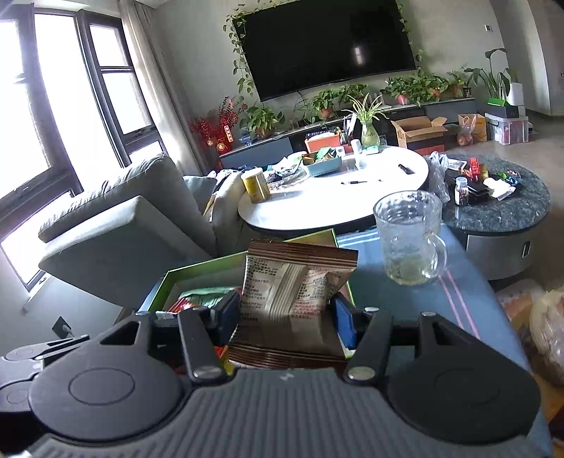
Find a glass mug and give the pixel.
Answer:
(409,240)

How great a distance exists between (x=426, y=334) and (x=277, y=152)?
2.332 metres

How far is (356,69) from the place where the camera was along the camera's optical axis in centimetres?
202.3

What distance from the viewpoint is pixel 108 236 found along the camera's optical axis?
0.513 m

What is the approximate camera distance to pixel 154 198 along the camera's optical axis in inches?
23.13

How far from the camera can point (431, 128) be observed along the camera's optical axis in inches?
70.30

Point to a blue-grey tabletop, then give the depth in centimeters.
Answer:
[388, 292], 30.8 centimeters

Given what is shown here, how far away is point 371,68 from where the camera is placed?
200.2 cm

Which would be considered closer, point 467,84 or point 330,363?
point 330,363

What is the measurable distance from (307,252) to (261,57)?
248.2 centimetres

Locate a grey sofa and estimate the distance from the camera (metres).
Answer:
(116,226), 0.494 metres

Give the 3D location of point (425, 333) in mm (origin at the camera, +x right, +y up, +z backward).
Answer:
(43, -30, -68)

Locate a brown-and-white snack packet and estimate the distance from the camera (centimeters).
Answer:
(296, 289), 12.1 centimeters

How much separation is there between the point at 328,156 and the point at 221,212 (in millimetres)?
485

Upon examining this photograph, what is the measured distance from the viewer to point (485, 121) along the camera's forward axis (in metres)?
1.769

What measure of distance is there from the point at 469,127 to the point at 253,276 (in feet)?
8.520

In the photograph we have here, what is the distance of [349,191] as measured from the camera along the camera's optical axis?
81.6cm

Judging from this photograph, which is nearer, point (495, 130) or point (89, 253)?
point (89, 253)

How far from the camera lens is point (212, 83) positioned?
2127mm

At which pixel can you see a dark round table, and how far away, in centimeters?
(501, 211), 59.5 centimeters

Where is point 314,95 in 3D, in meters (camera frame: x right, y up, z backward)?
(0.277, 1.297, -2.200)

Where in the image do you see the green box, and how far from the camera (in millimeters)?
[198,267], 387 millimeters

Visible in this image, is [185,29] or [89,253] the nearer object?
[89,253]
